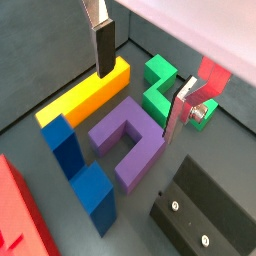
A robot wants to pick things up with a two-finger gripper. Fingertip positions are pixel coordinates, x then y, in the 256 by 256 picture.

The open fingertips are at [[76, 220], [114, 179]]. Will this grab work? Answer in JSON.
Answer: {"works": true}

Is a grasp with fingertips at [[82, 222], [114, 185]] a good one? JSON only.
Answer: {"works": true}

